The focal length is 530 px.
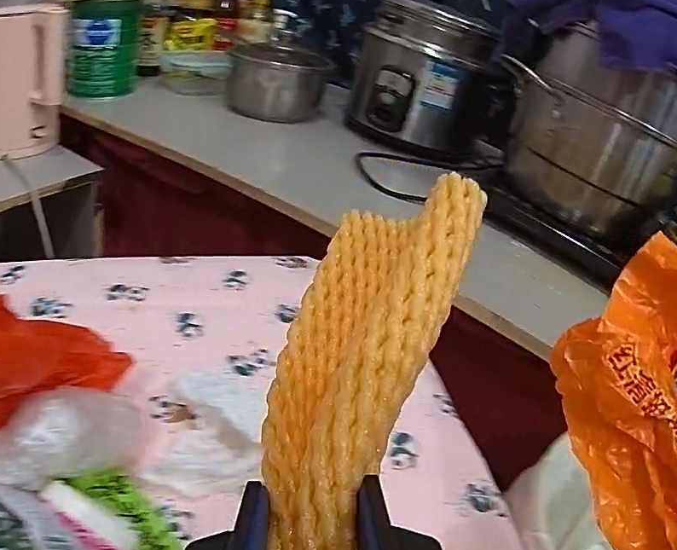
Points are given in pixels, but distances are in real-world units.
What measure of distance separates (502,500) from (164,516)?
0.774 ft

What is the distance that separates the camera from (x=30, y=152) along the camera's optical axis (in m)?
0.720

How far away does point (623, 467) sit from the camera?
16.4cm

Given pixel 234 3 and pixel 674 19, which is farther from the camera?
pixel 234 3

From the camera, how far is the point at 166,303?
0.445 metres

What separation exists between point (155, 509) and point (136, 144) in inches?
24.03

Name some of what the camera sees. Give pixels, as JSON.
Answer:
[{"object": "foam net", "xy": [360, 385]}]

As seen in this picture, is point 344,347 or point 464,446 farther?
point 464,446

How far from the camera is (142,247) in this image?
0.884m

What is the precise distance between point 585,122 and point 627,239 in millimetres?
189

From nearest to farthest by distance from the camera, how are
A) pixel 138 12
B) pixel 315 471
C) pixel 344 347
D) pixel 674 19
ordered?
pixel 315 471
pixel 344 347
pixel 674 19
pixel 138 12

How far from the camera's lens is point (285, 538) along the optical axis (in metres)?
0.109

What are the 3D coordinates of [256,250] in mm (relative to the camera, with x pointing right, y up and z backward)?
(-109, 34, -696)

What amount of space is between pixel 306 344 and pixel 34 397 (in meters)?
0.181

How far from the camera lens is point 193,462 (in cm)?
31.4

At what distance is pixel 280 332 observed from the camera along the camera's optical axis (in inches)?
17.46

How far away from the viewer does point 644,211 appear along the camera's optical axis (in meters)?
0.632

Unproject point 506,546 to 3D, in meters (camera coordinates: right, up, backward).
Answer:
(0.115, -0.175, -0.302)
